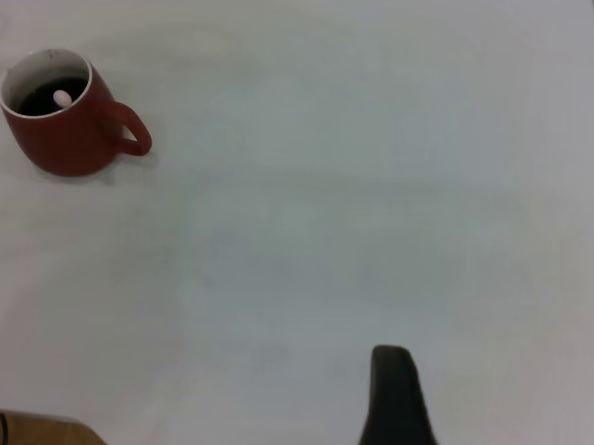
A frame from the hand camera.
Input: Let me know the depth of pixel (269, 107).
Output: It's 61 centimetres away.
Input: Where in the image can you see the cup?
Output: (69, 133)
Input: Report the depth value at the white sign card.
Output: I can't spot any white sign card.
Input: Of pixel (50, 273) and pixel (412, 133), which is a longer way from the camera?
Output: Pixel (412, 133), by depth.
